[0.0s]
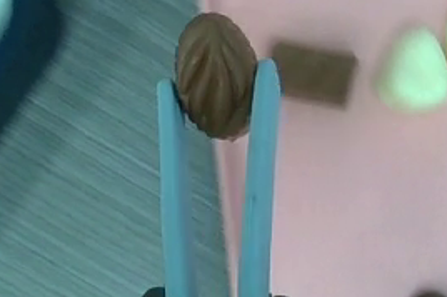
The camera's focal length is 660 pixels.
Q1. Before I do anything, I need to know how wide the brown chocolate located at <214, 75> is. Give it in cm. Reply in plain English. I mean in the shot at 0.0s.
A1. It's about 2.2 cm across.

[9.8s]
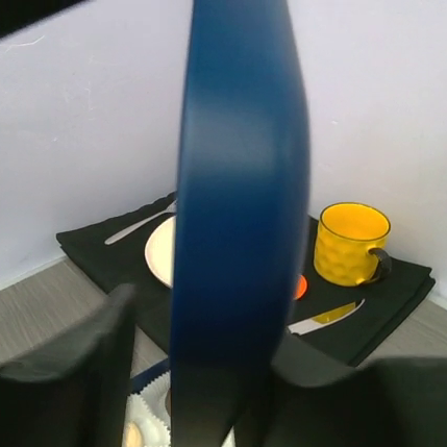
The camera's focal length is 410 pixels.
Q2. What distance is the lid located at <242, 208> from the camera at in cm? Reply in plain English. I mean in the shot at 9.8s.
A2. About 5.5 cm from the camera.

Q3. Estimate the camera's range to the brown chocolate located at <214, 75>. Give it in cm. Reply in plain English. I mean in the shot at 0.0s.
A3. It's roughly 17.5 cm from the lens.

